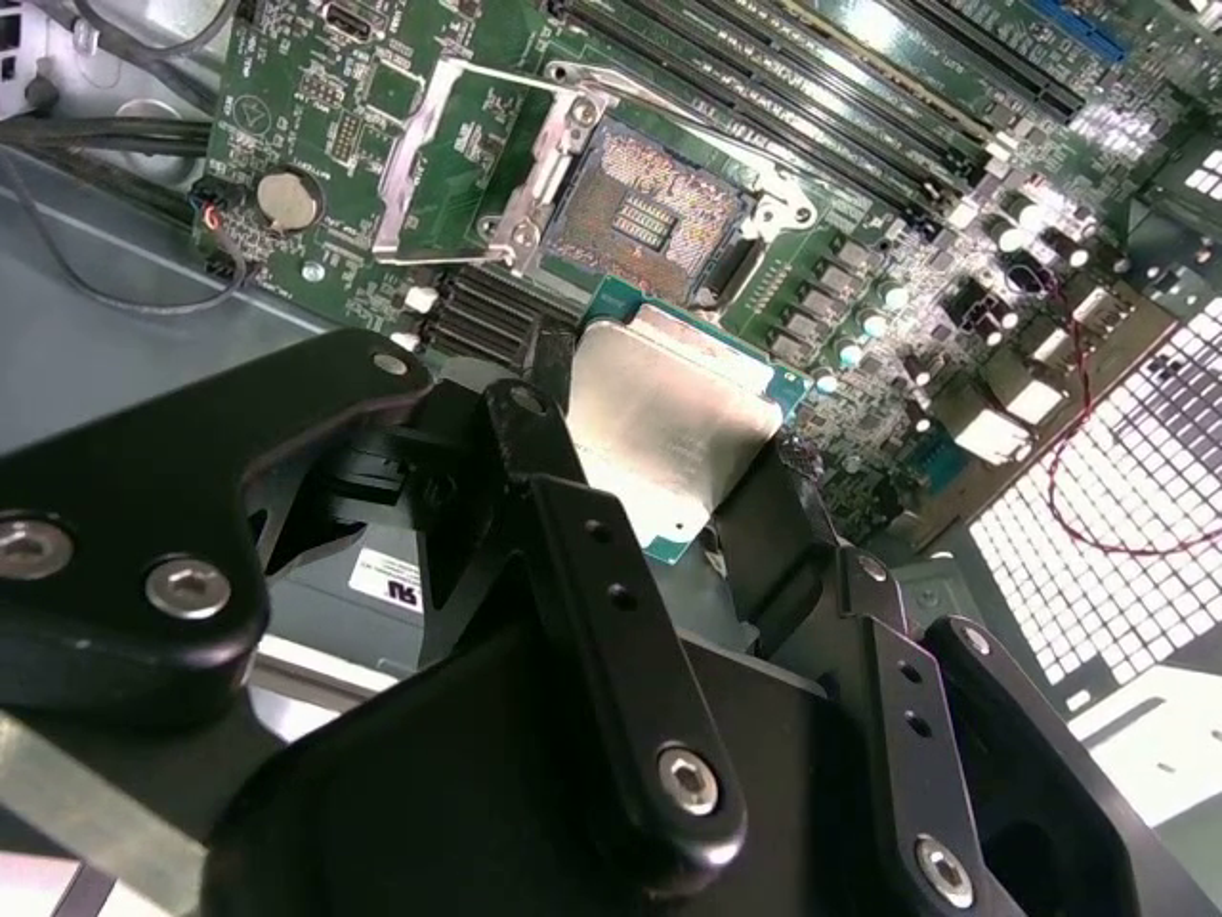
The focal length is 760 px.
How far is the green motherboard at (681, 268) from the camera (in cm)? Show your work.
Real size ~ 30.9 cm
Opposite edges: (258, 268), (1116, 268)
Apparent size = 1116 - 258 = 858 px
Depth = focal length * real size / apparent size = 760 * 30.9 / 858 = 27.4 cm
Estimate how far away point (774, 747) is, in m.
0.082
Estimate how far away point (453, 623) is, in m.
0.103
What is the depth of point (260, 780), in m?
0.060
